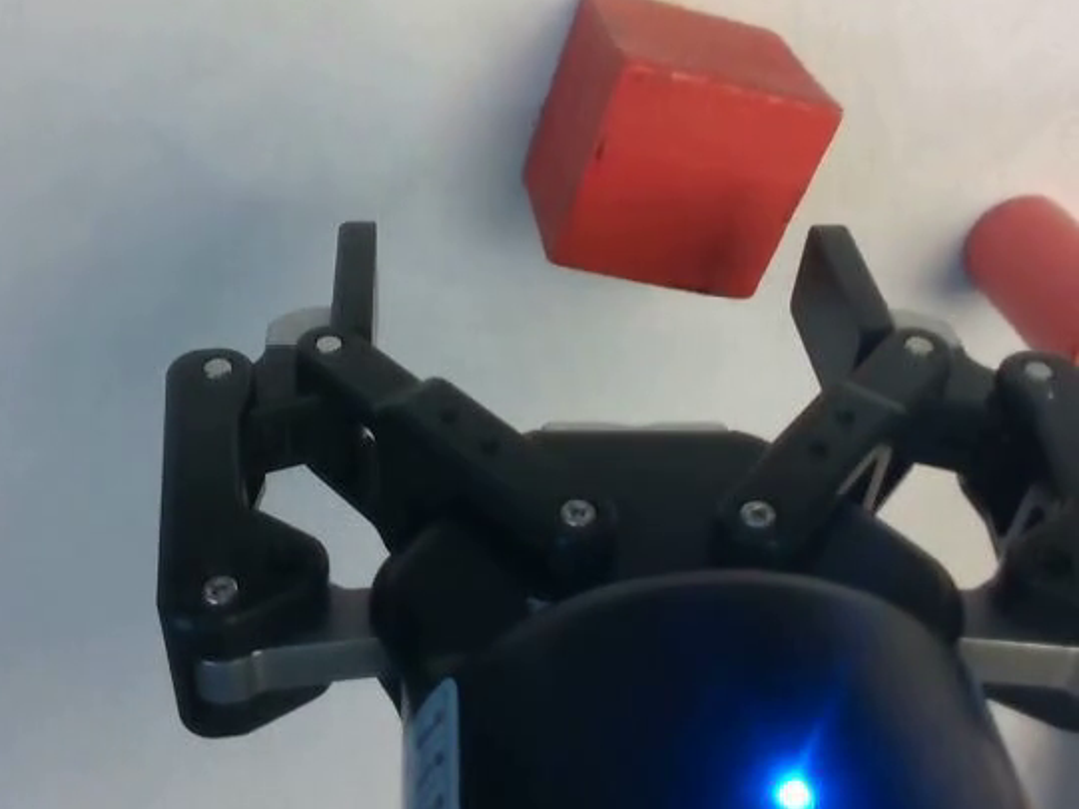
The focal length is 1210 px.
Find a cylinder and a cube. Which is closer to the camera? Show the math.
Cylinder: pixel (1028, 266), depth ~ 31.1 cm
Cube: pixel (681, 142), depth ~ 25.7 cm
Depths: 25.7 < 31.1
Closer: cube
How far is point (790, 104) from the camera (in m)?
0.253
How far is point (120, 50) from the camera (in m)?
0.289
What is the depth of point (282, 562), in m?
0.148
